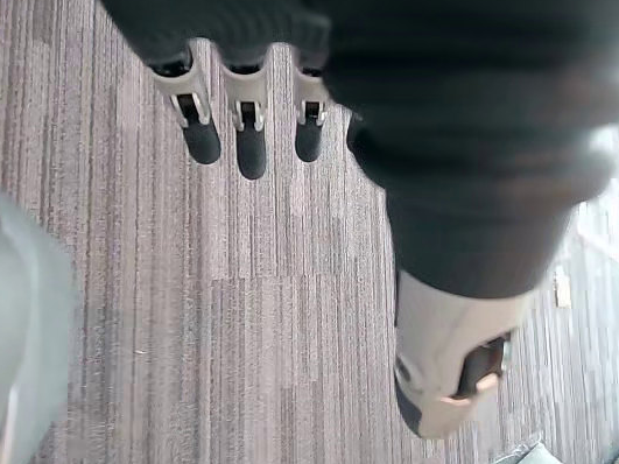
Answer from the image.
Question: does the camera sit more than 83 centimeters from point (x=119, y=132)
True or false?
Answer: False.

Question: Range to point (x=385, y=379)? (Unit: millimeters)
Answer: Approx. 912 millimeters.

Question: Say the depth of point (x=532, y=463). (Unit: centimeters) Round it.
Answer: Approx. 112 centimeters.

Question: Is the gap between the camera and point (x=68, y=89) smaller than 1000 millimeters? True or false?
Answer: True.

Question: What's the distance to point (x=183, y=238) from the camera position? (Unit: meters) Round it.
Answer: Approx. 0.62 meters.

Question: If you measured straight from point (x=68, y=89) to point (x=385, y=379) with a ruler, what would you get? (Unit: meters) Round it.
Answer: Approx. 0.91 meters.

